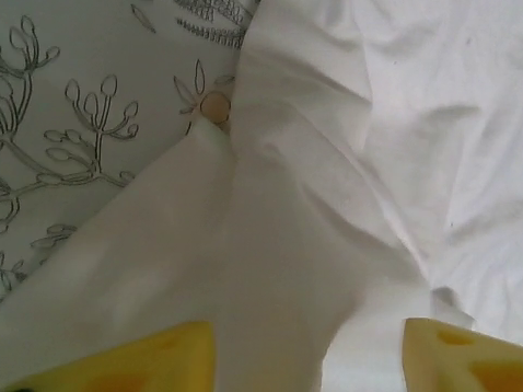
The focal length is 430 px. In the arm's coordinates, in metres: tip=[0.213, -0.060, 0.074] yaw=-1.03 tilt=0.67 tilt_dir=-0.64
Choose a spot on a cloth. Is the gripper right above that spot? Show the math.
Cloth: at (439, 110)
Spot straight below the gripper: (201, 258)
Error right in the image ≈ 0.124 m
Error up in the image ≈ 0.043 m
Image right, in the arm's axes = (cos(yaw), sin(yaw)) = (cos(-1.03), sin(-1.03)) = (0.515, -0.857)
Image up, in the arm's axes = (-sin(yaw), cos(yaw)) = (0.857, 0.515)
Move = error right × image right + error up × image up = 0.124 × (0.515, -0.857) + 0.043 × (0.857, 0.515) = (0.101, -0.084) m
Goal = tip + move = (0.213, -0.060) + (0.101, -0.084) = (0.314, -0.144) m
Distance to move = √(0.101² + (-0.084)²) = 0.131 m
Lined up (within 0.02 m)? 0.131 ≥ 0.02, so no
